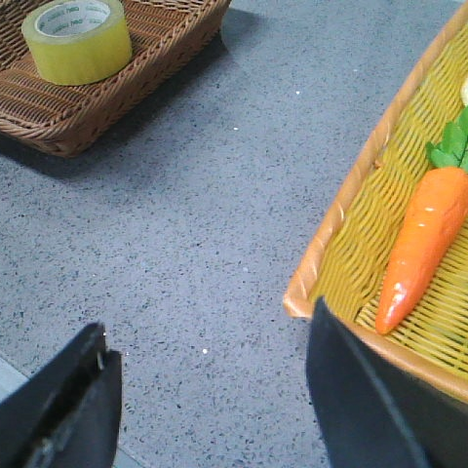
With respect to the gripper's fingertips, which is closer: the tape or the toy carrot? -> the toy carrot
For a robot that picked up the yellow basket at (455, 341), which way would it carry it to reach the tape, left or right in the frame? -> left
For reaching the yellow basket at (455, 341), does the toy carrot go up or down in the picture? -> down
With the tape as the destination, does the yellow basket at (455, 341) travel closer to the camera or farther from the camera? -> farther
